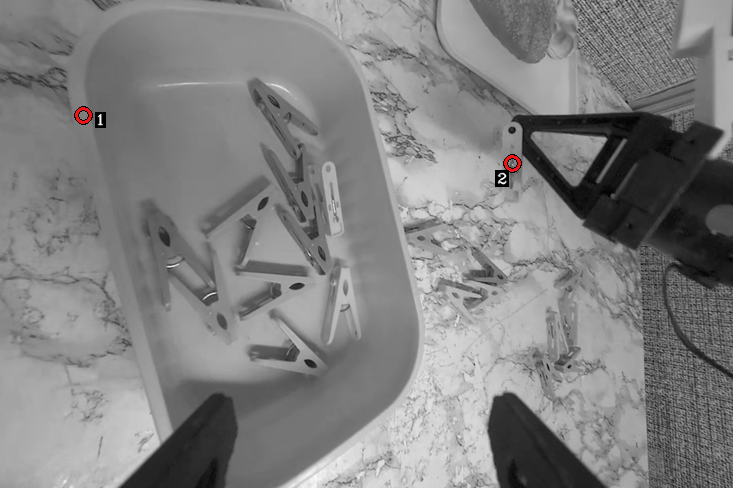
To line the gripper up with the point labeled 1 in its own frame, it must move 0.06 m up.
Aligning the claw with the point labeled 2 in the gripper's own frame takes 0.12 m to the right and 0.00 m up.
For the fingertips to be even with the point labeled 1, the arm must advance 0.08 m.
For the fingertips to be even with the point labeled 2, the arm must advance 0.18 m.
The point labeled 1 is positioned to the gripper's left.
